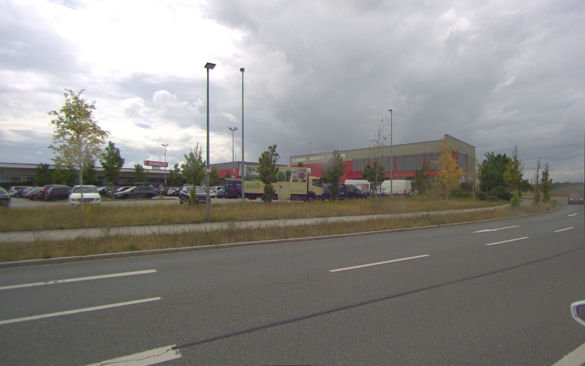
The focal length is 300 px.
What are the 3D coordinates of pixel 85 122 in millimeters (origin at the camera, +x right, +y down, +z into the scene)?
(-9029, -2587, 12927)

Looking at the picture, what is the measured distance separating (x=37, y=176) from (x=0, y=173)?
856 centimetres

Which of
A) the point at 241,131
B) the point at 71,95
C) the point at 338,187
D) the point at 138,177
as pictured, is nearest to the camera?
the point at 71,95

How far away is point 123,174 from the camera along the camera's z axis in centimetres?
7789

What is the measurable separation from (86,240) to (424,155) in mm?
66778

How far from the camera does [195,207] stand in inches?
679

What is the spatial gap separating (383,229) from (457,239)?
302 cm

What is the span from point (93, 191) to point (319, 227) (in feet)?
56.1

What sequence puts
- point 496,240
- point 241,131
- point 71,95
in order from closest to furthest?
1. point 496,240
2. point 71,95
3. point 241,131

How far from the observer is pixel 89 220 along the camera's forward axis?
12.2 m

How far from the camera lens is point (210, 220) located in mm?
13825

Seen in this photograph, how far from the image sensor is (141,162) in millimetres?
74053

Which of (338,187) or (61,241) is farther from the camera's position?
(338,187)

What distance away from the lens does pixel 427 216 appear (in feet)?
49.2

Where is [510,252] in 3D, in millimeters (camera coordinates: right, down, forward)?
(5176, 1538, 7193)

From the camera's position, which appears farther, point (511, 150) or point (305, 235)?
point (511, 150)

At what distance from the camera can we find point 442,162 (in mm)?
31362

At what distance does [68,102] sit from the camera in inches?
497

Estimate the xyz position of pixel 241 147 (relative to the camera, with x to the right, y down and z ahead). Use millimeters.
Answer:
(-4260, -2858, 23916)

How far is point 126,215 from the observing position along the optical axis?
517 inches

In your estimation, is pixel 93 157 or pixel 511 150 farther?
pixel 511 150

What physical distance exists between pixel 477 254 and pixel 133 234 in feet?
31.6

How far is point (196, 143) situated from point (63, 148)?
9.57 meters
